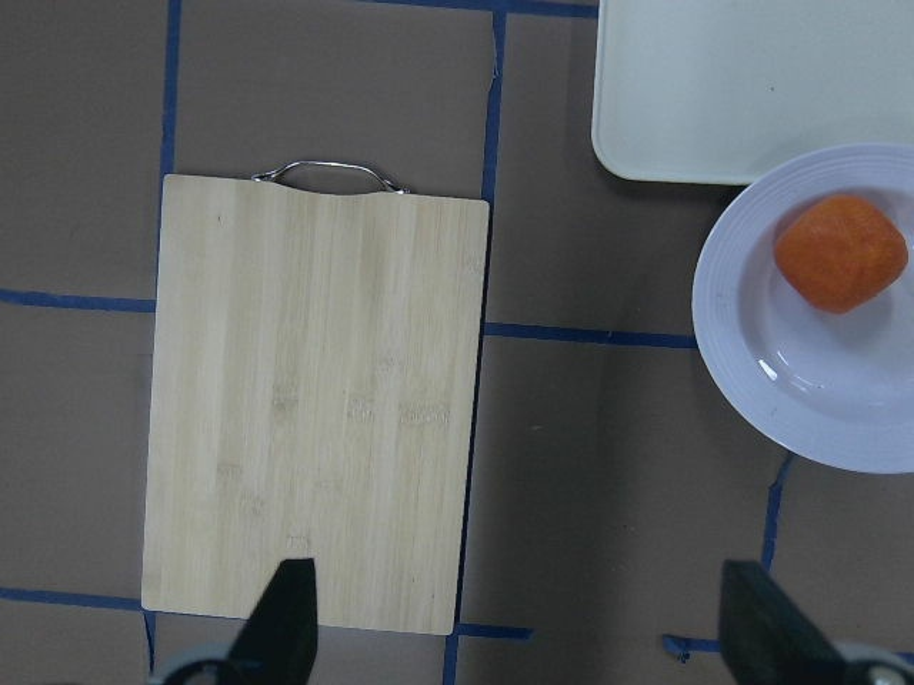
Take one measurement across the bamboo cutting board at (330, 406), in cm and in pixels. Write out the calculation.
Real span ≈ 24.4 cm
Edge pixels: (152, 392), (472, 418)
Span in pixels = √((472 - 152)² + (418 - 392)²) = 321 px
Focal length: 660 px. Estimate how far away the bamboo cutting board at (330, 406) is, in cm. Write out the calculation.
Depth = focal length · real span / span in pixels = 660 · 24.4 / 321 = 50.2 cm
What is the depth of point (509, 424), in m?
0.510
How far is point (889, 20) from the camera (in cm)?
48.6
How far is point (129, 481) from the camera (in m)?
0.516
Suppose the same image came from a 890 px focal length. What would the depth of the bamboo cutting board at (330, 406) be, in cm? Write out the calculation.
Depth = focal length · real span / span in pixels = 890 · 24.4 / 321 = 67.7 cm
